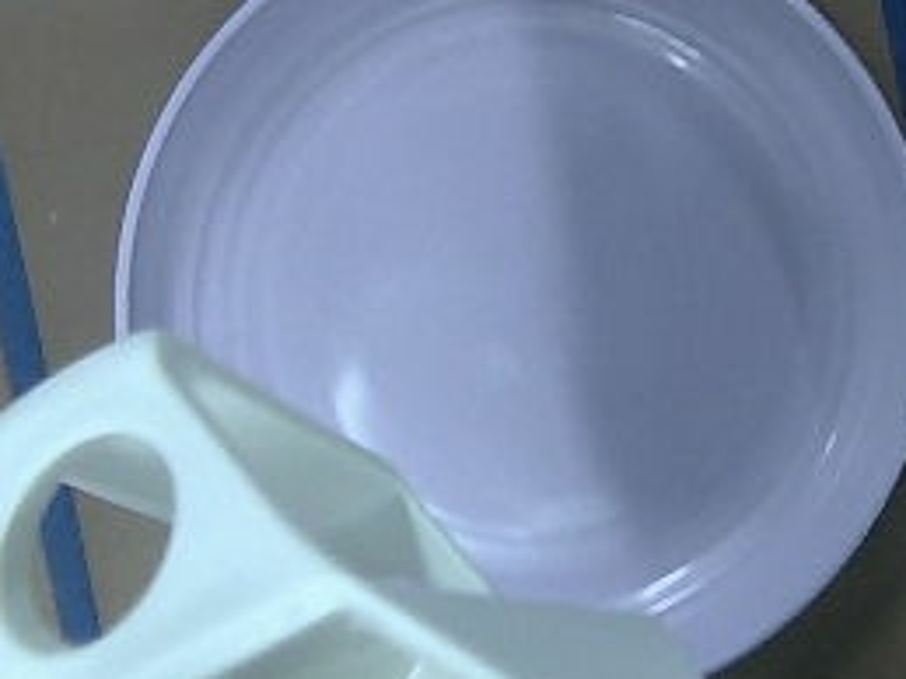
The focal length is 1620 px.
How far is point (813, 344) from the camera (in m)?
0.415
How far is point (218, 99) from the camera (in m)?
0.401
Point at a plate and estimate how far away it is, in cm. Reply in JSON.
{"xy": [554, 222], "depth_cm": 41.6}
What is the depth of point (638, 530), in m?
0.415
